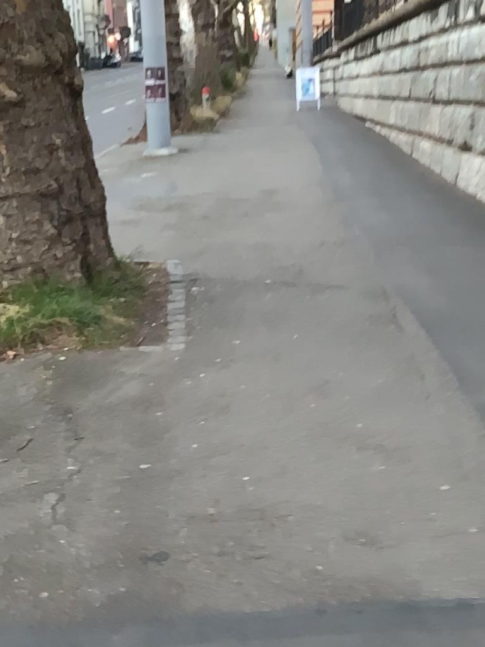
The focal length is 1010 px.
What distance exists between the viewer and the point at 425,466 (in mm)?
3666

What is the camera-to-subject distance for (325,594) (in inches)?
113

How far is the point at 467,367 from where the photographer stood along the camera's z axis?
465 cm

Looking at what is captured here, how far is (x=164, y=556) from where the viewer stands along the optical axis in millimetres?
3157

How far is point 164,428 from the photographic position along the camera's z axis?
13.9 ft

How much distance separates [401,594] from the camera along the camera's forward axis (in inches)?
112

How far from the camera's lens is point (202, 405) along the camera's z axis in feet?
14.7
